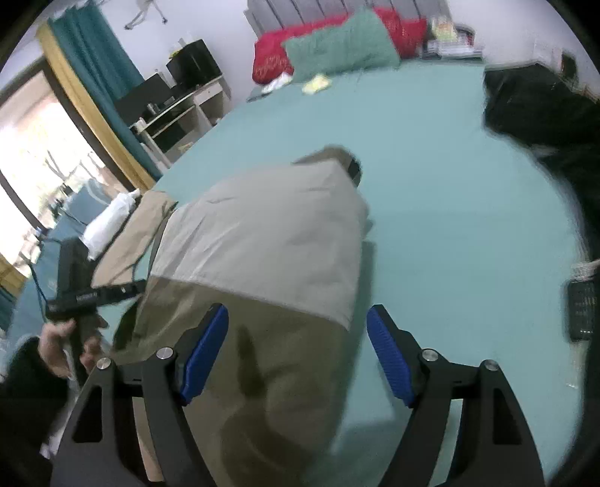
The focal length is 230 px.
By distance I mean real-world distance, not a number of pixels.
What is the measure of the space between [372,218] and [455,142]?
22.7 cm

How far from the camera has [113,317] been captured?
1.154 feet

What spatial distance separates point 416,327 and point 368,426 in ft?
0.302

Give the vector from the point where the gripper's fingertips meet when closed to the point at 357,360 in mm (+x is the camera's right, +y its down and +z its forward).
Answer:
(49, 57, 45)

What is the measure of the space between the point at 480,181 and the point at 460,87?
485 millimetres

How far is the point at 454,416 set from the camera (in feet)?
0.357

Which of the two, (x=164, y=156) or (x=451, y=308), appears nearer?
(x=451, y=308)

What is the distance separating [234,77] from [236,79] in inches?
1.37

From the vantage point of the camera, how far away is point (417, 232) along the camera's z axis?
22.6 cm

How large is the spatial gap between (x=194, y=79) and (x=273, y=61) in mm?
848

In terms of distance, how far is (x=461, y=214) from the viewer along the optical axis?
8.43 inches

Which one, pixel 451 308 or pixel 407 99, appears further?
pixel 407 99

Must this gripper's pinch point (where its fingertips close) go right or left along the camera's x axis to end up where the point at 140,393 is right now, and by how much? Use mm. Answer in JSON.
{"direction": "left", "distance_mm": 59}

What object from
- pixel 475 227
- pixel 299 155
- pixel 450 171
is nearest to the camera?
pixel 475 227

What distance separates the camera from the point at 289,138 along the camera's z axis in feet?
1.668

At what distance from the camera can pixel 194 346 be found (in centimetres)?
7.7

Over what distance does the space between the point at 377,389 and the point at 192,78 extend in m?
2.219

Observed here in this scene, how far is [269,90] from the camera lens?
108.9 centimetres

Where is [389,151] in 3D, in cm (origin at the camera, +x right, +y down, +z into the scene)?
(14.8, -15.8, 33.3)

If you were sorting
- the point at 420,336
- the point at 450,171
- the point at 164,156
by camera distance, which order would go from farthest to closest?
1. the point at 164,156
2. the point at 450,171
3. the point at 420,336

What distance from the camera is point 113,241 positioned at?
1.512 ft

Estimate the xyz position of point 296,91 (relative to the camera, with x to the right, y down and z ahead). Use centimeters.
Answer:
(-0.7, -70.0, 85.7)

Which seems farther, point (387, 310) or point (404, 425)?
point (387, 310)

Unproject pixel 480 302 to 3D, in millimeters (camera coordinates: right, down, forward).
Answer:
(162, 48, 154)

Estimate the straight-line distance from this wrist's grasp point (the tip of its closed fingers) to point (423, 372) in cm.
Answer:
7.8

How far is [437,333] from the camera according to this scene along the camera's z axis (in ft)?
0.522

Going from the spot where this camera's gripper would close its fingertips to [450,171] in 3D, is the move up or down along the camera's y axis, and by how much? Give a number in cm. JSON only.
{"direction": "up", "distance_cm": 14.5}
